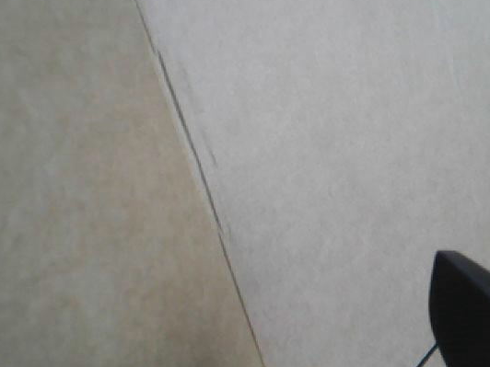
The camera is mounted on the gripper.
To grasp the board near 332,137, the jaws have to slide right.
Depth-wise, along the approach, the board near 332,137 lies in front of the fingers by 0.09 metres.
